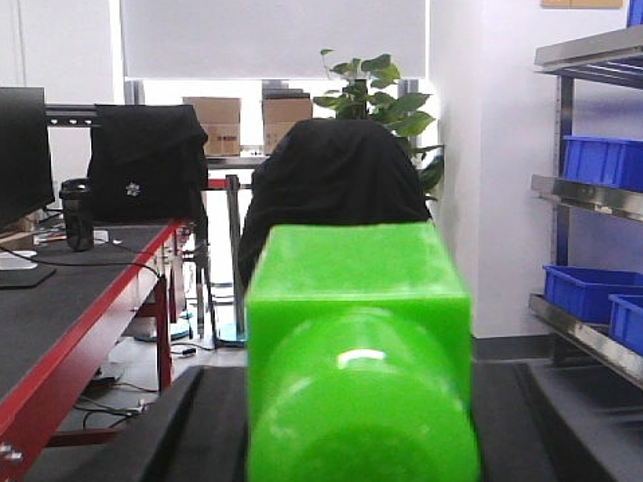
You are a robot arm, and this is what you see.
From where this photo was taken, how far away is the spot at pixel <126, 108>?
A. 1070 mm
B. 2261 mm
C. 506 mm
B. 2261 mm
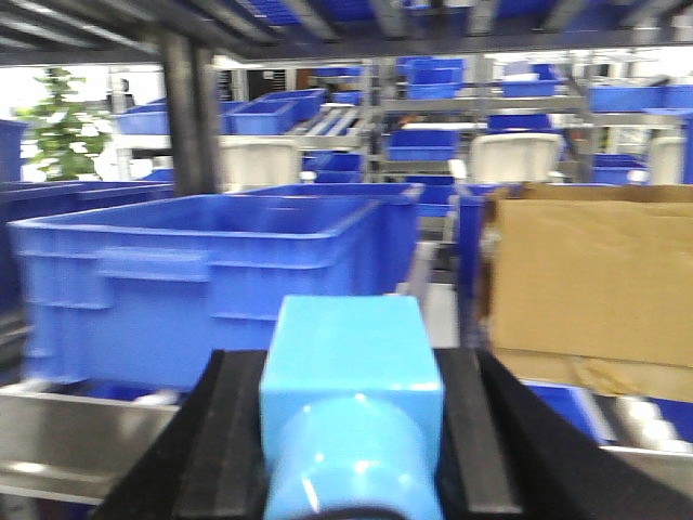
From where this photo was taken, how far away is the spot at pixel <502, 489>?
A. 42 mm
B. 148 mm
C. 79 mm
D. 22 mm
C. 79 mm
